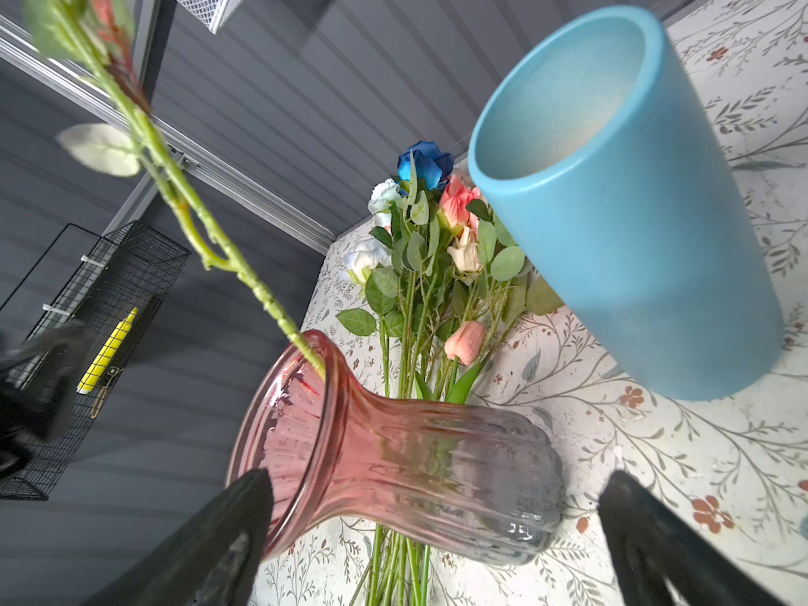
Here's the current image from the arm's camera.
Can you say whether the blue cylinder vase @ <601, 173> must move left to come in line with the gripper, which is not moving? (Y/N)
Y

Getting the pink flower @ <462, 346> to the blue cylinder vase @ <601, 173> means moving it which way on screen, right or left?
Right

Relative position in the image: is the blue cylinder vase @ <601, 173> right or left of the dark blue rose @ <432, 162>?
Right

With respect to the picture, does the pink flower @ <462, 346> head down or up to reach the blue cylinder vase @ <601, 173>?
Up

